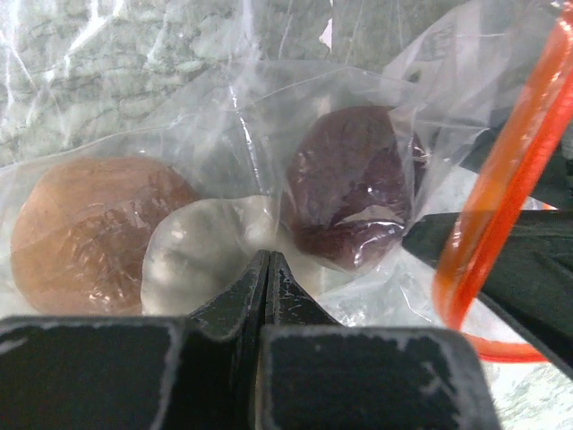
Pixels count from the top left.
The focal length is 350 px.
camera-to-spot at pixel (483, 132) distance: 151mm
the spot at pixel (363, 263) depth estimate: 140mm
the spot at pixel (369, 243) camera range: 135mm
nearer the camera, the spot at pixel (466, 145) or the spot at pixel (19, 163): the spot at pixel (19, 163)
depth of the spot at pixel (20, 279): 134mm
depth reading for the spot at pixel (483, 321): 225mm
